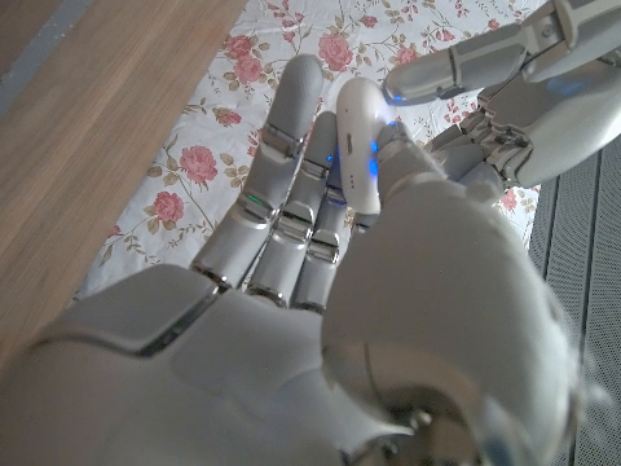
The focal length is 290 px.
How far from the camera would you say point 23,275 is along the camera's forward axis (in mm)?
344

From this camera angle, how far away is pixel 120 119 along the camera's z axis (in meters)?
0.392

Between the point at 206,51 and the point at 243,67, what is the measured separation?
0.245 ft

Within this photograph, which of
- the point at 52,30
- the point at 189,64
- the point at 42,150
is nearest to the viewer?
the point at 52,30

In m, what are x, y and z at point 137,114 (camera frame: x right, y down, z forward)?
(-0.232, -0.148, 0.422)

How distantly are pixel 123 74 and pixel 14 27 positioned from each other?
13.0 centimetres

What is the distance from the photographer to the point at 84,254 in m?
0.439

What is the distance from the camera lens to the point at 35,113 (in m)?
0.278

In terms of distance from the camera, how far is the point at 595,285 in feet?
3.647

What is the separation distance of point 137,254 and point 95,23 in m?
0.308

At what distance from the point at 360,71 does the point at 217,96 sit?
0.314 metres

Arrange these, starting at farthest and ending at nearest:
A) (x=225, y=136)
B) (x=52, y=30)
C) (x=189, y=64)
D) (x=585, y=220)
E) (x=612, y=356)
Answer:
(x=585, y=220), (x=612, y=356), (x=225, y=136), (x=189, y=64), (x=52, y=30)

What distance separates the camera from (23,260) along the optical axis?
0.335m

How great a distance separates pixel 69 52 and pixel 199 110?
0.916 ft

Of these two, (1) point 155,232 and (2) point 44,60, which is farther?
(1) point 155,232

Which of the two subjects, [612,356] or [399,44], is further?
[612,356]

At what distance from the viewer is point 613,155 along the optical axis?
126.4 cm

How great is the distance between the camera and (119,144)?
0.410 meters

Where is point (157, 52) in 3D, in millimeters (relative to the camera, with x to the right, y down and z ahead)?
(-197, -217, 405)

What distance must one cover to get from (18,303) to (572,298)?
1660 mm

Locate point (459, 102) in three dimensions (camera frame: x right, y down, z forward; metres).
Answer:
(0.381, -0.304, 0.706)

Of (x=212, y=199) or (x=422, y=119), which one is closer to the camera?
(x=212, y=199)

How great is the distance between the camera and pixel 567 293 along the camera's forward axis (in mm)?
1139
